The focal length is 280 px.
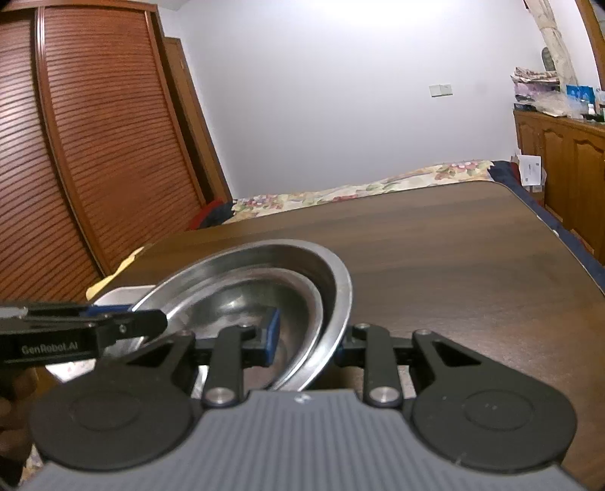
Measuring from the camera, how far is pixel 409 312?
0.602ft

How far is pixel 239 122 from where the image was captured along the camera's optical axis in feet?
6.986

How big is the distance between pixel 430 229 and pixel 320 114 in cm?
193.3

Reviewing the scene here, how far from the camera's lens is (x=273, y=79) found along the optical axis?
1878mm

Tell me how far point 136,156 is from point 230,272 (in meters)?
1.110

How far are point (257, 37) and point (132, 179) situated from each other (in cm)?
160.7

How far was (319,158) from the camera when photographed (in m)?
2.107

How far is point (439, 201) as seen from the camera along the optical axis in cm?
32.4

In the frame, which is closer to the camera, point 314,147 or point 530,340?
point 530,340

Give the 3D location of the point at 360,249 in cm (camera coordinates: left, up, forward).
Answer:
(-5.5, 0.0, 28.2)

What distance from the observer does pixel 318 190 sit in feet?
7.336

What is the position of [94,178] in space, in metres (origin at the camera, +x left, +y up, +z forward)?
(0.788, 0.265, 0.796)

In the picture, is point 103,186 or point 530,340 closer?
point 530,340

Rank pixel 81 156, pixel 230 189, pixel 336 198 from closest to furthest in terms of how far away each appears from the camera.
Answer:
1. pixel 81 156
2. pixel 336 198
3. pixel 230 189

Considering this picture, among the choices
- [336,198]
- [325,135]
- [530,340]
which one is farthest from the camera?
[325,135]

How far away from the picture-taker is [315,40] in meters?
1.645

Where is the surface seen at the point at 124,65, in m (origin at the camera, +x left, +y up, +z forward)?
(0.830, 0.841, 0.861)

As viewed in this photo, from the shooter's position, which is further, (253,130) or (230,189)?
(230,189)

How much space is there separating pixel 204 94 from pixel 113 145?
60.37 inches

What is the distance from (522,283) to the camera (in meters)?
0.163

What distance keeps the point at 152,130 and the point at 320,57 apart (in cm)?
134.5

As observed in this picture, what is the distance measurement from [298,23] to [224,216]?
159.1 centimetres

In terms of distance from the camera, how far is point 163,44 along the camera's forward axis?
1.034m
